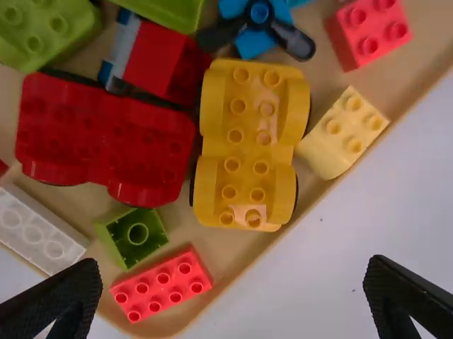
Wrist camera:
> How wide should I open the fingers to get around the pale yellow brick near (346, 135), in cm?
about 3.0 cm
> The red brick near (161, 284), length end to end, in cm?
about 6.4 cm
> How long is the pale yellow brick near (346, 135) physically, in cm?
about 4.8 cm
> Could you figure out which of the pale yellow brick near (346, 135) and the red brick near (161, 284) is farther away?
the red brick
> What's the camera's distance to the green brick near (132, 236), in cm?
about 17.1 cm
